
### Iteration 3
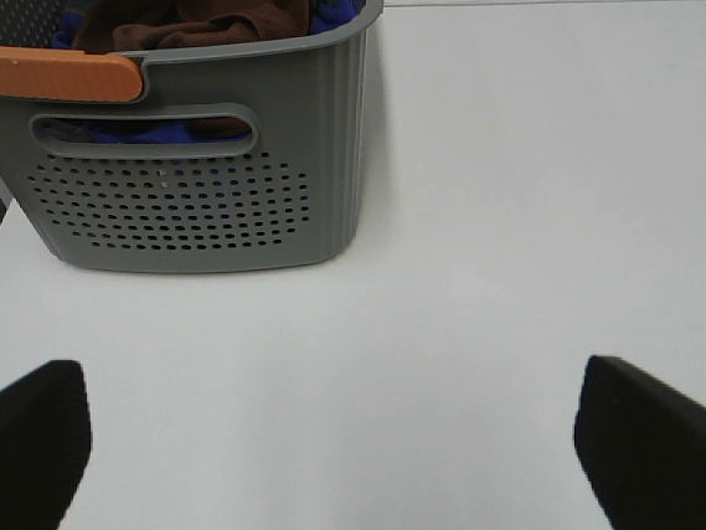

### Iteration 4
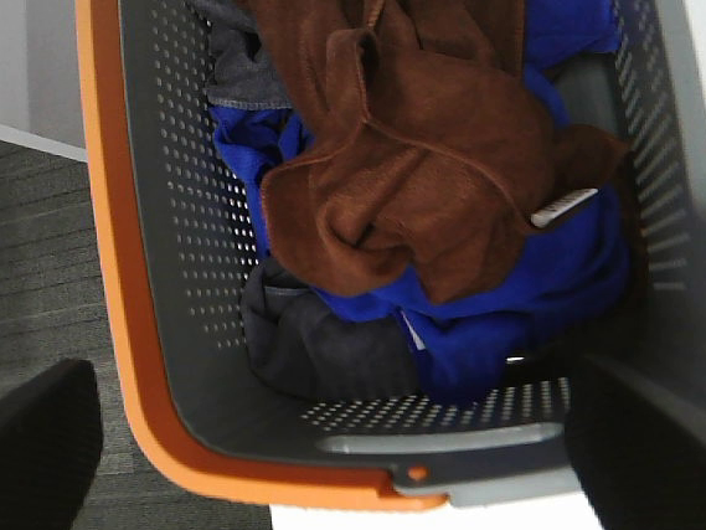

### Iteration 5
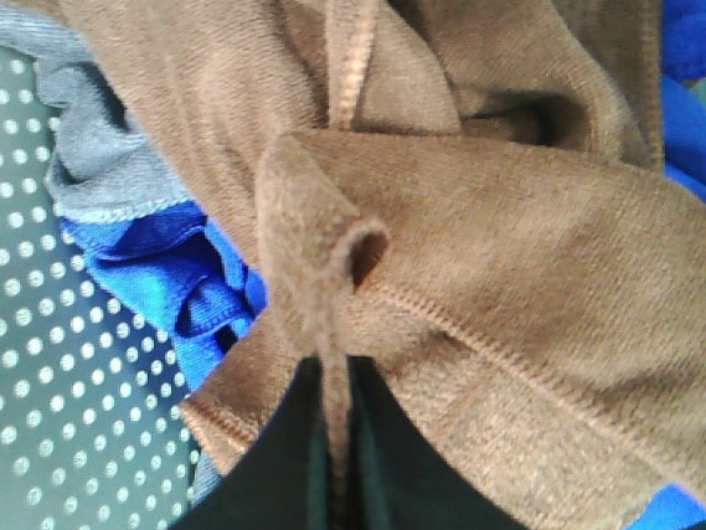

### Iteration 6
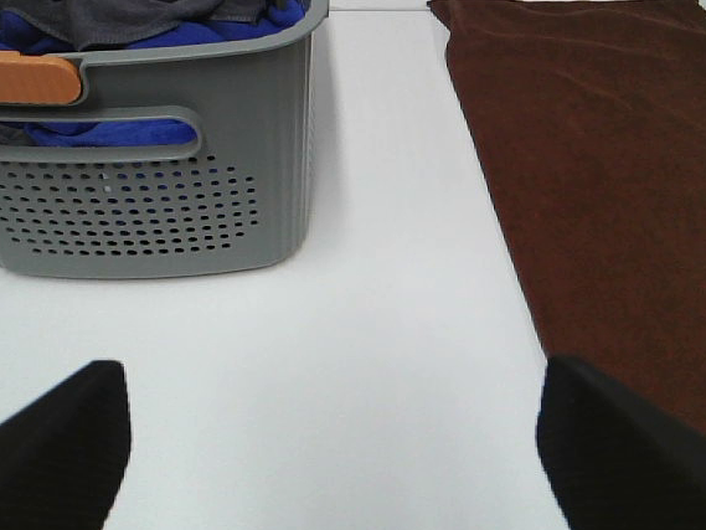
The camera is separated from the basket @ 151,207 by 14.7 inches.
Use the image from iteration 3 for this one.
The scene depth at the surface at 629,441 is 4.2 inches.
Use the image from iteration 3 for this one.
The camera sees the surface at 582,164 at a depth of 20.7 inches.
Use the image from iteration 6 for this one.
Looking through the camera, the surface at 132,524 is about 13.4 inches away.
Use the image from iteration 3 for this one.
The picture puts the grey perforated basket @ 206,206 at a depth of 15.3 inches.
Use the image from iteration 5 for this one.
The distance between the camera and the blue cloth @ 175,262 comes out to 9.5 inches.
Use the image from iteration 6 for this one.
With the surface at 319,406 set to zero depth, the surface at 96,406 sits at -11.3 inches.
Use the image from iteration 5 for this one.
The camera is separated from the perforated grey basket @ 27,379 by 7.9 inches.
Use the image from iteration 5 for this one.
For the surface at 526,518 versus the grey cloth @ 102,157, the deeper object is the grey cloth @ 102,157.
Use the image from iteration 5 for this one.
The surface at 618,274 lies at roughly 5.8 inches from the camera.
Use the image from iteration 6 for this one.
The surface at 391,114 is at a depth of 22.7 inches.
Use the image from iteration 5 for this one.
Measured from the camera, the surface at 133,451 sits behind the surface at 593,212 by 3.3 inches.
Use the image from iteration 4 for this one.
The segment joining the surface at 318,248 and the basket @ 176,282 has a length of 3.2 inches.
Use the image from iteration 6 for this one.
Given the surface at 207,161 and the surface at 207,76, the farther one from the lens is the surface at 207,161.
